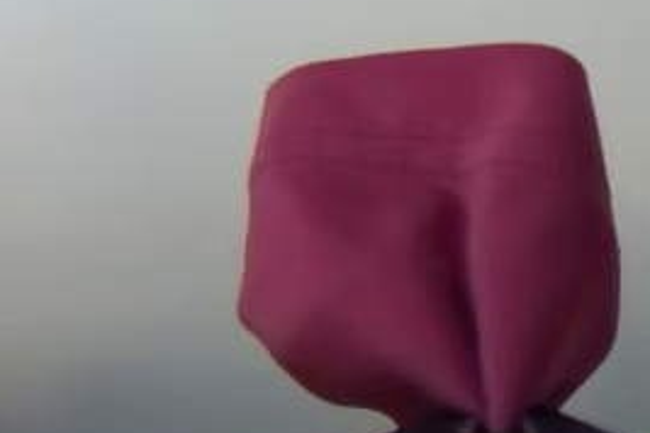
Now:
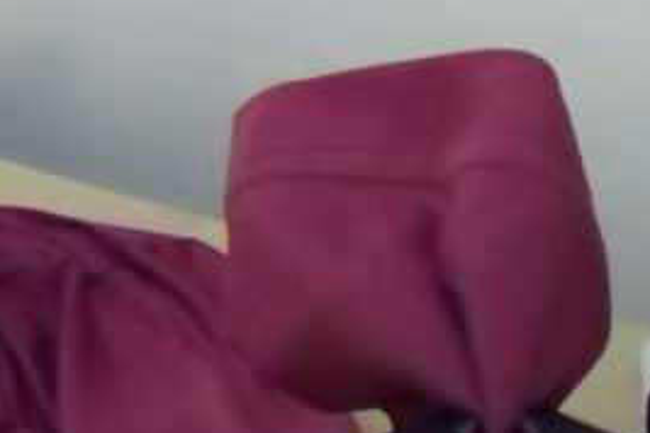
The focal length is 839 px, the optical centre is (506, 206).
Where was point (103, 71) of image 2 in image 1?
[110, 334]
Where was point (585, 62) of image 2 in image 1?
hidden
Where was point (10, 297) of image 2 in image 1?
out of view
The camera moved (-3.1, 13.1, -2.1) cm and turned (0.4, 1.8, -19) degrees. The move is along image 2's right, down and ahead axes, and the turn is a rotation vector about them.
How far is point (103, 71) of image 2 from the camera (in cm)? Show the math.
Same point in image 1: (110, 334)
Lens distortion: too large to triangulate
Estimated depth ~ 77.8 cm
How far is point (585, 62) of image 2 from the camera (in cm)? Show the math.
Same point in image 1: hidden, so can't triangulate
Estimated depth ~ 68.7 cm
